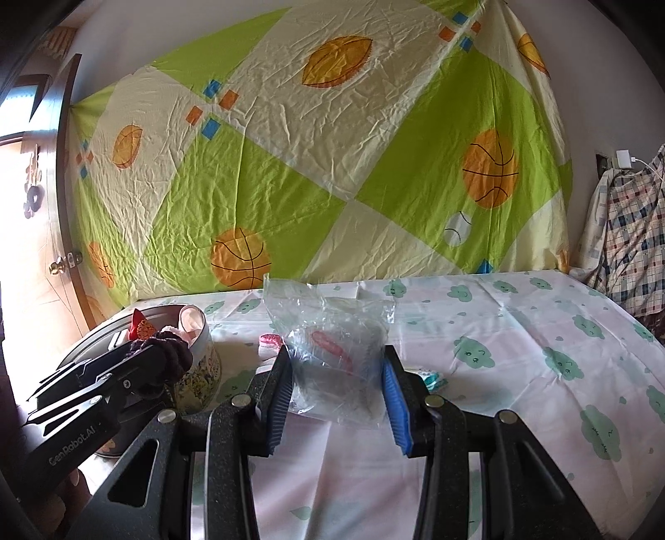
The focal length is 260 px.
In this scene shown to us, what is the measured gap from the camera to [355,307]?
11.5 cm

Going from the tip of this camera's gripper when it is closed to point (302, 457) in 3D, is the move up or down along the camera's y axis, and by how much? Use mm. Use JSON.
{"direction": "down", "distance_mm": 100}

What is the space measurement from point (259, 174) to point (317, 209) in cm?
13.4

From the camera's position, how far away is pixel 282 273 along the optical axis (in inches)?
21.26

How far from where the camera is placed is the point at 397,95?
1.197ft

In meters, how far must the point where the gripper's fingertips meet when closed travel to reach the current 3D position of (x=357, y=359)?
0.027

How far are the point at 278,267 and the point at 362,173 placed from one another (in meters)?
0.257

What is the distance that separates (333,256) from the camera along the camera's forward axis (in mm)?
520

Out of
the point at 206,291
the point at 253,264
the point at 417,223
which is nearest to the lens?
the point at 417,223

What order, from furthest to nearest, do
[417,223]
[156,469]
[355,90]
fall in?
[417,223]
[355,90]
[156,469]

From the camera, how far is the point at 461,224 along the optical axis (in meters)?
0.454

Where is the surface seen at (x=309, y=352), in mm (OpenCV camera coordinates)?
(-11, 28, 106)

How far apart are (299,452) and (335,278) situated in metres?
0.397

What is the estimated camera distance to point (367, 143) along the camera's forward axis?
1.339ft

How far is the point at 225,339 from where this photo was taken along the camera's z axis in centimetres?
37.2

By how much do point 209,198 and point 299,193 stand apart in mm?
198

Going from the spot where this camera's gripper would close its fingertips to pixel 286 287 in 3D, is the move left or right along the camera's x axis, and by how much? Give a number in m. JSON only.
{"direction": "left", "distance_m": 0.024}

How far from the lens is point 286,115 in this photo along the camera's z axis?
0.396 m

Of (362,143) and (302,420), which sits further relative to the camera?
(362,143)

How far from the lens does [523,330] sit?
27.1 cm

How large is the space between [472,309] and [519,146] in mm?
362

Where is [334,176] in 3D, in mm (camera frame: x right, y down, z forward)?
(-2, -200, 438)

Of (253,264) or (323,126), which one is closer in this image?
(323,126)

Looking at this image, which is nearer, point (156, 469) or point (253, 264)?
point (156, 469)

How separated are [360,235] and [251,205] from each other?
22.4cm

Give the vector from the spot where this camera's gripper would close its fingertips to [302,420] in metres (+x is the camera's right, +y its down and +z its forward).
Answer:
(-0.031, 0.086, 0.080)

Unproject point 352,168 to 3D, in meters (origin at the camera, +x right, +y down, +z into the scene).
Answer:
(0.030, -0.213, 0.429)
